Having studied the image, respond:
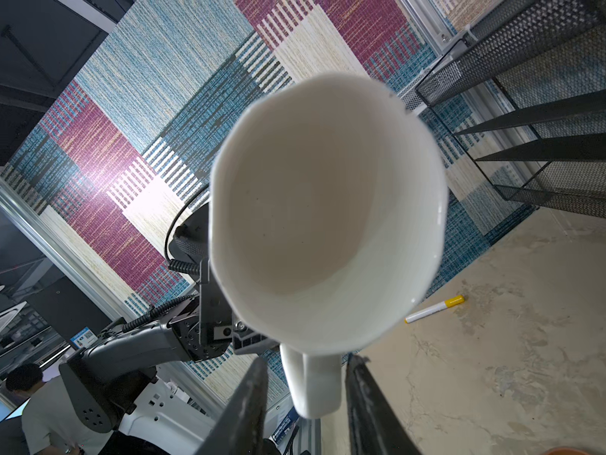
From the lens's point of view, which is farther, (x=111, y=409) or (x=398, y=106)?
(x=111, y=409)

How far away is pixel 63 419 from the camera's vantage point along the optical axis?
35.4 centimetres

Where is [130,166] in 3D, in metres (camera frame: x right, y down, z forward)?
(-0.431, -0.143, 0.647)

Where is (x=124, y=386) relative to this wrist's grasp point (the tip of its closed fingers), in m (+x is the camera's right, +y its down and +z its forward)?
(-0.253, 0.160, 0.273)

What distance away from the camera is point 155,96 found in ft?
2.01

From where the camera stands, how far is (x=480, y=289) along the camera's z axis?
1.709 feet

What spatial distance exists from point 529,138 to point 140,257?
0.96 meters

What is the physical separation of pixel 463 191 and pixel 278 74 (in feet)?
1.73

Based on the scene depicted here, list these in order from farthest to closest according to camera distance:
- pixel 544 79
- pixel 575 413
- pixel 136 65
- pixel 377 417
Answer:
pixel 136 65 → pixel 544 79 → pixel 575 413 → pixel 377 417

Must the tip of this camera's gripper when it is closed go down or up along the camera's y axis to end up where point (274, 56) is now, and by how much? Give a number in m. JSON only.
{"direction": "up", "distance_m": 0.420}

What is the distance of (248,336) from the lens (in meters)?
0.17

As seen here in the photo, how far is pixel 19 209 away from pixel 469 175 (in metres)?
1.15

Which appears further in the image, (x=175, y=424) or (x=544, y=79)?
(x=544, y=79)

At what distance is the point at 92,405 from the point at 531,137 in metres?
0.87

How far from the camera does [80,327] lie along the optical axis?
728 millimetres

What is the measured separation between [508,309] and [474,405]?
0.17 meters

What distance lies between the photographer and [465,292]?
0.55m

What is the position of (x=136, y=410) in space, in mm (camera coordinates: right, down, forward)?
(-233, 241, 367)

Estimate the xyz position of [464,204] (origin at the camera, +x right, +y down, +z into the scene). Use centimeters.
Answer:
(41.3, -5.4, 64.4)

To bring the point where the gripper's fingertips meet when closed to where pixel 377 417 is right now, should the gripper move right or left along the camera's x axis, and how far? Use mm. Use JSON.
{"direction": "right", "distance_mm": 18}

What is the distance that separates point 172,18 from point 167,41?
0.151 ft

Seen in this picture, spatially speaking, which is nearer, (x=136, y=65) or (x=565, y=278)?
(x=565, y=278)

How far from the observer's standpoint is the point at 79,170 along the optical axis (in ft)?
2.14

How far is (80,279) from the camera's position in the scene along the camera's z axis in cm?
68.2

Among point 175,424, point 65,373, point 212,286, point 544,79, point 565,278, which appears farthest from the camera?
point 544,79

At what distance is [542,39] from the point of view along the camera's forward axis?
0.24 metres

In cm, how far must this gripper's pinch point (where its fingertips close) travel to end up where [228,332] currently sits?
12.6
